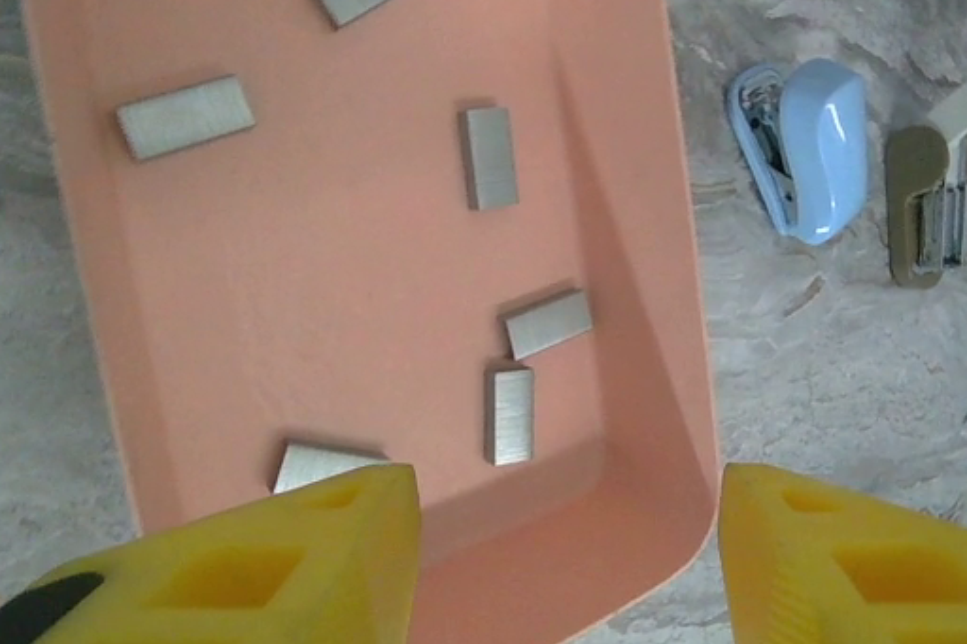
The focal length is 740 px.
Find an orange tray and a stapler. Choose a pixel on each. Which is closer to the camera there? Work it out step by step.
Orange tray: pixel (295, 280), depth ≈ 18.0 cm
Stapler: pixel (799, 125), depth ≈ 23.3 cm
Compare the depths: 18.0 < 23.3
Answer: orange tray
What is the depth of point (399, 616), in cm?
8.4
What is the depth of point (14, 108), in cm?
15.2
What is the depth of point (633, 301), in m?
0.210
